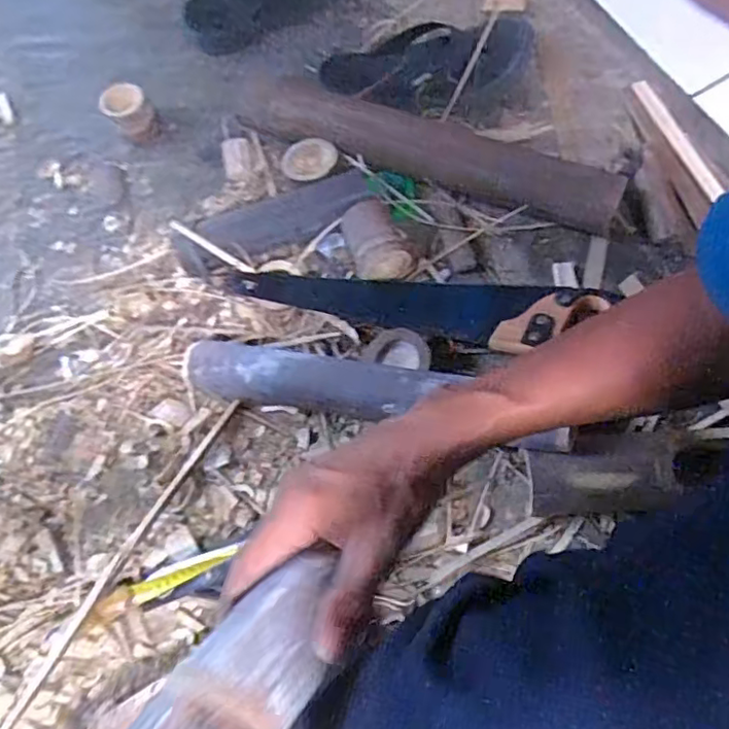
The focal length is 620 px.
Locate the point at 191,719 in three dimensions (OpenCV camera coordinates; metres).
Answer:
(-0.077, 0.162, 0.284)

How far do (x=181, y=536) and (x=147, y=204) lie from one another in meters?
0.437

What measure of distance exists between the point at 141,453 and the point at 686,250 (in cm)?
66.0

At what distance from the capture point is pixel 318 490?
1.112 ft

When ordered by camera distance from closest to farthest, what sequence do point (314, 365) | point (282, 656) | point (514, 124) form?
point (282, 656), point (314, 365), point (514, 124)

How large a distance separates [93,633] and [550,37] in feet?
2.937

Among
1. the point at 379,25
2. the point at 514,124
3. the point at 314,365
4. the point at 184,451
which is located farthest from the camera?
the point at 379,25

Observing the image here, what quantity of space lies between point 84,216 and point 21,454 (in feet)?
1.035

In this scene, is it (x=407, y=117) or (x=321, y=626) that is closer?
(x=321, y=626)

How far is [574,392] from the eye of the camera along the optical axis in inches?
13.89

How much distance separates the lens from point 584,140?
774mm

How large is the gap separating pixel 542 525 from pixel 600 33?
0.636 metres

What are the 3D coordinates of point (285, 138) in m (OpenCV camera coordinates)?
(-0.093, -0.284, 0.844)

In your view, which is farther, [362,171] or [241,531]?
[362,171]

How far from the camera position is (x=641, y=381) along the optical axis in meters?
0.358

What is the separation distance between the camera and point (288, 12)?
0.911 meters

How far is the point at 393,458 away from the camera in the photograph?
1.126 ft

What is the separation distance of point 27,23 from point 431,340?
0.768 m

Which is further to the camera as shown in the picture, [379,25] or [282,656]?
[379,25]

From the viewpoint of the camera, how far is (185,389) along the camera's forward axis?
0.755 m

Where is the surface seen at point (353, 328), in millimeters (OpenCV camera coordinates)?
(-8, -38, 736)

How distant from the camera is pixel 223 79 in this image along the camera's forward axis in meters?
0.916

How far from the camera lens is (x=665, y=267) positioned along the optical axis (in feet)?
2.225
